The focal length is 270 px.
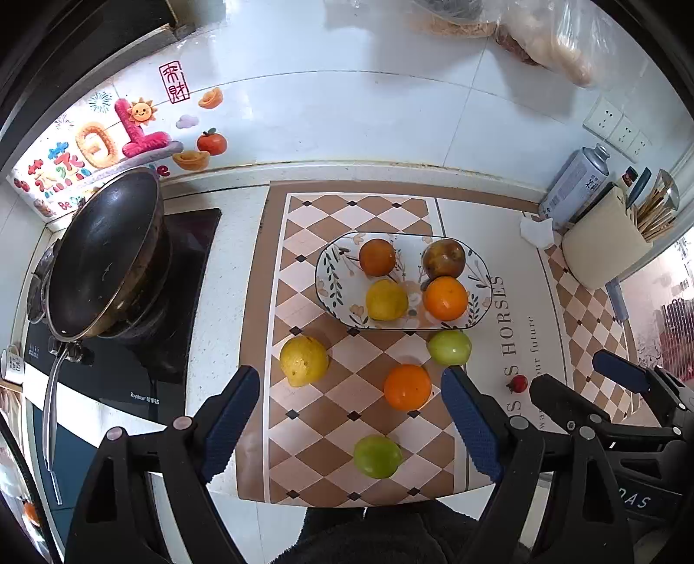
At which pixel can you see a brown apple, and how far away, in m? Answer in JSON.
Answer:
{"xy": [443, 259], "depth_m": 0.361}

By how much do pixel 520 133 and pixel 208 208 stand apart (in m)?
0.627

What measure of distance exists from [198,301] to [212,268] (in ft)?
0.206

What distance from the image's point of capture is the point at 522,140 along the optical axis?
36.5cm

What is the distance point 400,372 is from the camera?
1.035ft

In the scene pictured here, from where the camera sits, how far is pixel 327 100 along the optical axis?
0.334 meters

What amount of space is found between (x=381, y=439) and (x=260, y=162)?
0.506m

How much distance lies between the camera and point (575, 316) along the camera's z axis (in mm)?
396

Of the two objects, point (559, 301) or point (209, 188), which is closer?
point (559, 301)

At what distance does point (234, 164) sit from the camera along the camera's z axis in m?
0.444

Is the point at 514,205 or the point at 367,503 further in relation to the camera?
the point at 514,205

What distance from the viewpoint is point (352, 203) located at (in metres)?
0.470

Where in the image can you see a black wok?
[104, 256]

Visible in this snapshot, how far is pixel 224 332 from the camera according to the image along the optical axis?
369mm

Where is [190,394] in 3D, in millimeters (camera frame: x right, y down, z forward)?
(-239, 150, 329)

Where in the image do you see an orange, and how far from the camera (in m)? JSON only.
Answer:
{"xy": [446, 298], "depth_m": 0.341}

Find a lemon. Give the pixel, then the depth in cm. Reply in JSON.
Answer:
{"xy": [302, 360], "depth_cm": 30.2}

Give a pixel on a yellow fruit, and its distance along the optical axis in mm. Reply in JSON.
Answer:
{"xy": [386, 300], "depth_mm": 333}

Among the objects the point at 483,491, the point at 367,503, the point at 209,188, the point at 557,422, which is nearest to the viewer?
the point at 557,422

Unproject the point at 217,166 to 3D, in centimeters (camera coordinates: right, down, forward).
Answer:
(-26.2, -25.7, 44.1)

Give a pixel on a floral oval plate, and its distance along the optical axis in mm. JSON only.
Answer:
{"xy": [330, 278], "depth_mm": 392}

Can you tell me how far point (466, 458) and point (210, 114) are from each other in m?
0.676

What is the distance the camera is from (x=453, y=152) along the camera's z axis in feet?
1.394
